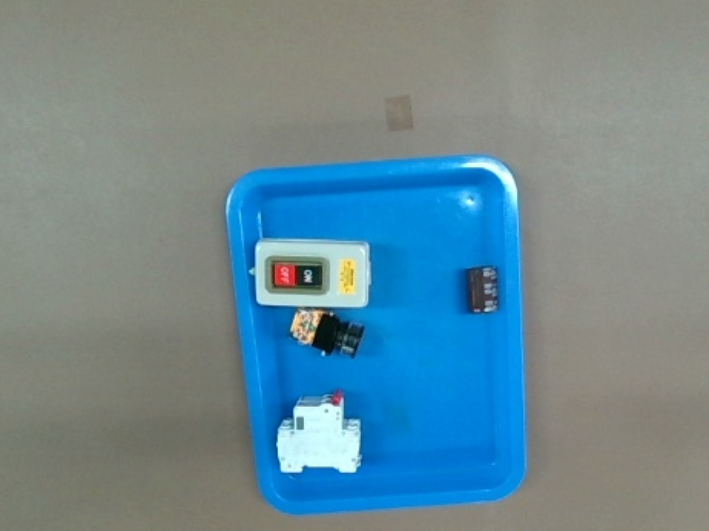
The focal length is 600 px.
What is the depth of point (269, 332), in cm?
57.4
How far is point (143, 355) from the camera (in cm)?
58.9
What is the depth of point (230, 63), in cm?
53.8
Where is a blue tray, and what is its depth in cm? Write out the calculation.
Location: (438, 402)
Opposite edges: (369, 163), (392, 508)
Size in pixels = sqrt((392 - 369)^2 + (508 - 163)^2) = 346 px
True size ≈ 33.2 cm
Distance from the camera = focal length * true size / size in pixels = 600 * 33.2 / 346 = 57.6 cm
